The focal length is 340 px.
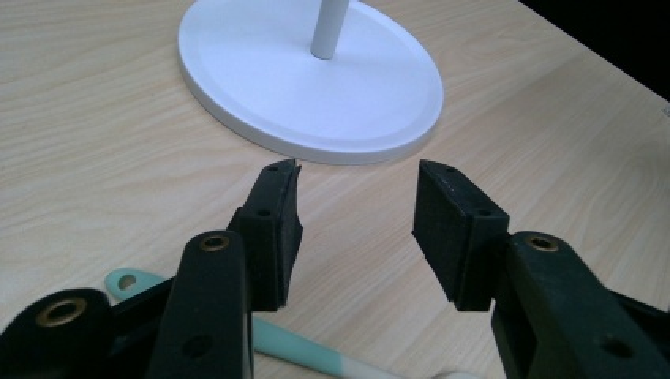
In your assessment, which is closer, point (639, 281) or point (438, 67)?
point (639, 281)

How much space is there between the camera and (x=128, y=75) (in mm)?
218

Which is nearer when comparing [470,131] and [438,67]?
[470,131]

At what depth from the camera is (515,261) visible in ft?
0.233

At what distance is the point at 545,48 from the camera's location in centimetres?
42.4

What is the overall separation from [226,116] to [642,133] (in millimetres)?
425

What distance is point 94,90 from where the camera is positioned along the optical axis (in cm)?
20.4

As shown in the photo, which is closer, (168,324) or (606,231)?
(168,324)

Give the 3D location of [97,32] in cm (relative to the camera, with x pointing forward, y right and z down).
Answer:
(23.2, -16.2, -10.7)

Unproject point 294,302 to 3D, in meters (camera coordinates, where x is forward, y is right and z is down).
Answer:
(0.162, -0.018, 0.054)

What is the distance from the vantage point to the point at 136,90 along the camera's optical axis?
0.696 feet

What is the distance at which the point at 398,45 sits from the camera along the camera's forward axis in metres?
0.306

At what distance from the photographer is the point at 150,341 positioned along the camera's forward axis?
63 mm

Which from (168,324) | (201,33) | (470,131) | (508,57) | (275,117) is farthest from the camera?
(508,57)

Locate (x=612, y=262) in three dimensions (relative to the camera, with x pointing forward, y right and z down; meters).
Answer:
(0.235, 0.194, 0.052)

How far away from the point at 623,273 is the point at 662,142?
0.747 ft

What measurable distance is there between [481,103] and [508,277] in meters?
0.270

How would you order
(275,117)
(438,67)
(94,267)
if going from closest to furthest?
(94,267) < (275,117) < (438,67)

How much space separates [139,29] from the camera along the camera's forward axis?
24.6 centimetres

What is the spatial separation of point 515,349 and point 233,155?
6.82 inches

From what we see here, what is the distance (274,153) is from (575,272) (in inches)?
6.80

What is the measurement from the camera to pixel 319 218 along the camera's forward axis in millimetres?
193

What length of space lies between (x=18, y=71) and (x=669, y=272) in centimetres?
44.7
